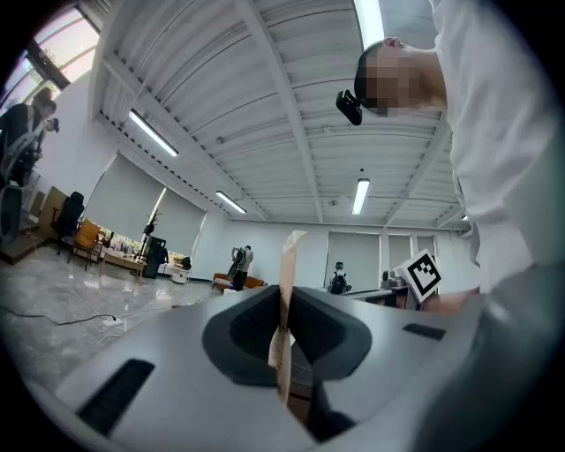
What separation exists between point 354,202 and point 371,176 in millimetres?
593

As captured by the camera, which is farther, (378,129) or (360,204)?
(360,204)

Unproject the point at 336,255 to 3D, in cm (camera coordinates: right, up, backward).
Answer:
(162.7, -94.4, -375.1)

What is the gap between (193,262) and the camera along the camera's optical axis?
408.5 centimetres

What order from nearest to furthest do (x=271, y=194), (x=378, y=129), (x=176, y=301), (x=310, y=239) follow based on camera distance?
(x=378, y=129) < (x=176, y=301) < (x=271, y=194) < (x=310, y=239)

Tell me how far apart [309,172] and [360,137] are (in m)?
0.960

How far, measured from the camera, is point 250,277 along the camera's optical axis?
3884 millimetres

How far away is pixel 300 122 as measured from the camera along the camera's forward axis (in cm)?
143.5

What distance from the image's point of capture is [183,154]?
2381mm

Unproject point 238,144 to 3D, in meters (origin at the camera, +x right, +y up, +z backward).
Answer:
(-0.743, 1.370, -2.039)

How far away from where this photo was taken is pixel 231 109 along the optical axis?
1.440 metres

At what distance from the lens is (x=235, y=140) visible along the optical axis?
1.966m

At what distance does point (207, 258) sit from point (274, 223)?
2.899m

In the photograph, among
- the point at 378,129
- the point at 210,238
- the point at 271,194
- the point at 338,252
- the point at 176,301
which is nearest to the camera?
the point at 378,129

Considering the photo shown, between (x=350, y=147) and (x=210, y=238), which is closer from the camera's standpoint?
(x=350, y=147)

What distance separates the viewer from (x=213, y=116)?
153.3 cm

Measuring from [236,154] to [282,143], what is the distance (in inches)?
37.75

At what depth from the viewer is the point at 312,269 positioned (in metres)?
3.764

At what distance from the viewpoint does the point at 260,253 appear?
4481mm

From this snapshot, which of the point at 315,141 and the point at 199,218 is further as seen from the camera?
the point at 199,218

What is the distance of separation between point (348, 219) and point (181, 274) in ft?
17.059

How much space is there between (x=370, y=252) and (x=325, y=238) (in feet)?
4.661

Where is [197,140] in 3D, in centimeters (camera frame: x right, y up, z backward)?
(-158.5, 155.9, -201.5)
